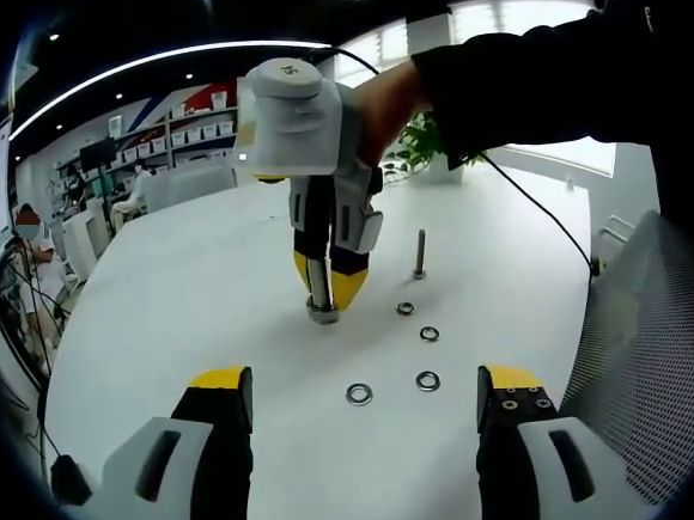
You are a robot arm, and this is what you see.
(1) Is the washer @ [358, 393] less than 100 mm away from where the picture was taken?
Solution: no
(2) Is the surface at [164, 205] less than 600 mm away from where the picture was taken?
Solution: no
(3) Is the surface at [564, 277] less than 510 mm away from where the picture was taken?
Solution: yes
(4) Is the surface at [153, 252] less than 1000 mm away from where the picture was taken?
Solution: yes
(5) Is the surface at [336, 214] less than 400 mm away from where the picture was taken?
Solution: yes
